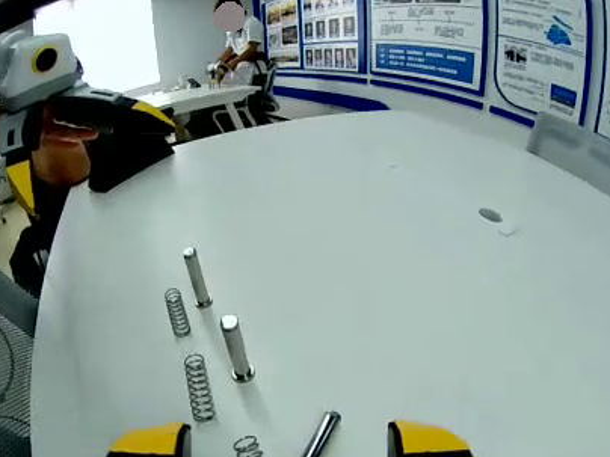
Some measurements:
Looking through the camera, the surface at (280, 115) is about 446 cm away.
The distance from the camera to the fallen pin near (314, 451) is 15 cm.
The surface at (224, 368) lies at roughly 22 cm from the camera.
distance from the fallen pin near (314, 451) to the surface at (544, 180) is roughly 76 cm
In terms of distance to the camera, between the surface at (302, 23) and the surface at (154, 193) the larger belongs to the surface at (302, 23).
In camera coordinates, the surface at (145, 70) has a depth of 368 cm.
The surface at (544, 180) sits 59 cm from the camera.
